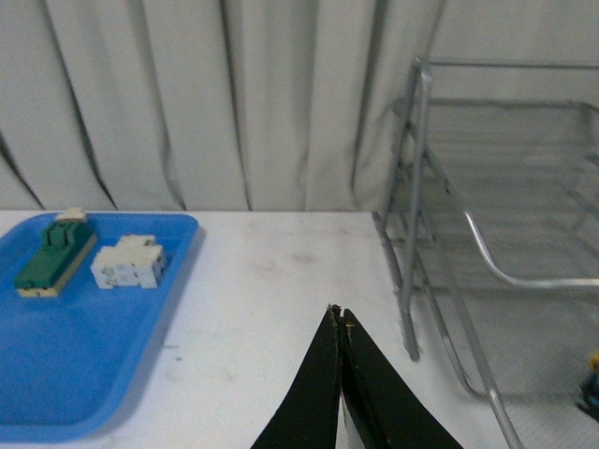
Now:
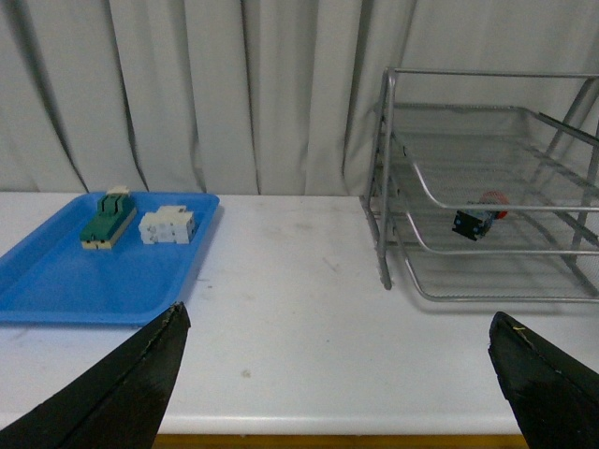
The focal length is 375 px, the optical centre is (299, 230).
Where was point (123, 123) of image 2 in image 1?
[73, 128]
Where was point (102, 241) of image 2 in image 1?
[44, 288]
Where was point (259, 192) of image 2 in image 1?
[250, 207]
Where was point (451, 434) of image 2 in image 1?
out of view
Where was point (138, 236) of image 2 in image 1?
[91, 278]
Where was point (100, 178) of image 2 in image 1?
[55, 192]
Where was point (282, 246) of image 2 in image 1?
[275, 290]
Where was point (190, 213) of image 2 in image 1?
[158, 248]
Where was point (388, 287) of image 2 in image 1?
[415, 357]
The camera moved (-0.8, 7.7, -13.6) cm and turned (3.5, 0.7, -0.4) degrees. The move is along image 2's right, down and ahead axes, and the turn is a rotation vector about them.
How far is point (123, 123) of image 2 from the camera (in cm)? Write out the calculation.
In image 1: (73, 128)
Lens distortion: small
Corrected for the turn = (73, 128) rotated by (-3.5, -0.7, 0.4) degrees = (71, 150)
Shift in x = 71 - 123 = -52 px
Pixels from centre = 71 - 299 = -228 px
Depth = (focal length · move right - pixels from centre · move ahead) / shift = (375 · (-0.8) - (-228) · (-13.6)) / (-52) = (-300 - 3100.8) / (-52) = -3400.8 / (-52) = 65.4 cm
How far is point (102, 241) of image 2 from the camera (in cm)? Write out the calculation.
In image 1: (44, 288)
Lens distortion: small
Corrected for the turn = (44, 288) rotated by (-3.5, -0.7, 0.4) degrees = (34, 310)
Shift in y = 310 - 241 = 69 px
Pixels from centre = 310 - 230 = 80 px
Depth = (focal length · move down - pixels from centre · move ahead) / shift = (375 · 7.7 - 80 · (-13.6)) / 69 = (2887.5 - (-1088)) / 69 = 3975.5 / 69 = 57.6 cm
